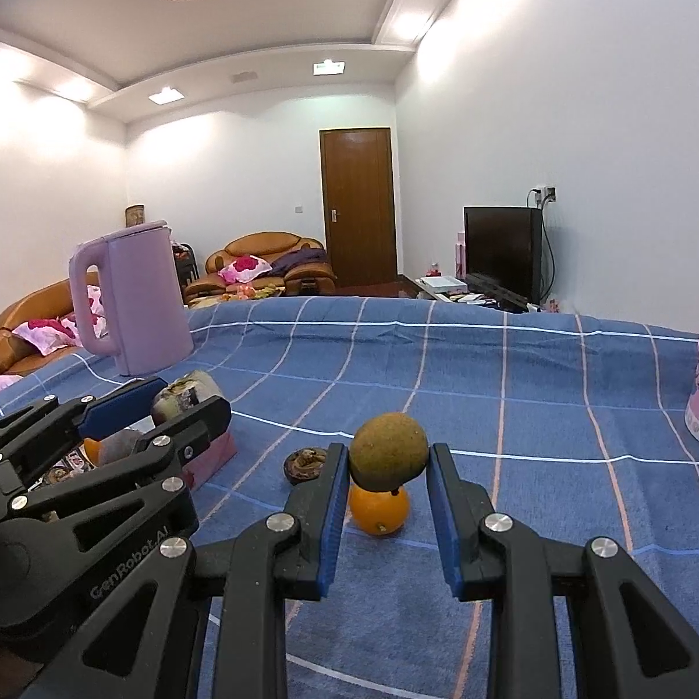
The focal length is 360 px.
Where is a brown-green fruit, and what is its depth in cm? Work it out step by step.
Location: (388, 453)
Opposite edges: (349, 452), (427, 452)
Apparent size = 427 - 349 = 78 px
Real size ≈ 2.5 cm
Depth = focal length × real size / apparent size = 360 × 2.5 / 78 = 11.5 cm
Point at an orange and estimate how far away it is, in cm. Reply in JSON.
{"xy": [382, 513], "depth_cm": 18.8}
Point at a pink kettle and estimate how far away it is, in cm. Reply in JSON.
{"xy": [146, 337], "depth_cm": 43.5}
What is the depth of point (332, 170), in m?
3.860
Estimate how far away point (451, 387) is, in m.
0.360
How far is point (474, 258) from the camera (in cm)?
200.7
